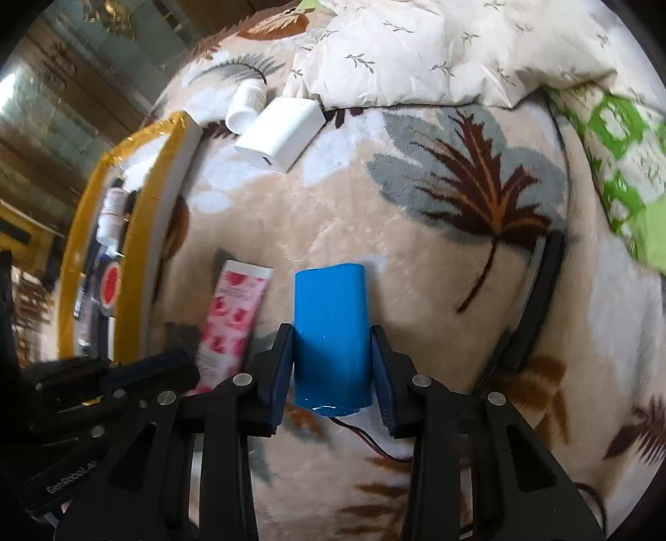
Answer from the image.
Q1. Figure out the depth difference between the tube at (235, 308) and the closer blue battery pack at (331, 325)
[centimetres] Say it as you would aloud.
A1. four centimetres

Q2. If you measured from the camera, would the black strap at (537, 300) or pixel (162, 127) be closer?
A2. the black strap at (537, 300)

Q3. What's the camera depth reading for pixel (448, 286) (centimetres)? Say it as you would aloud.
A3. twelve centimetres

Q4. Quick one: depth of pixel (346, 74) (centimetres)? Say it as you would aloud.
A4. fifteen centimetres

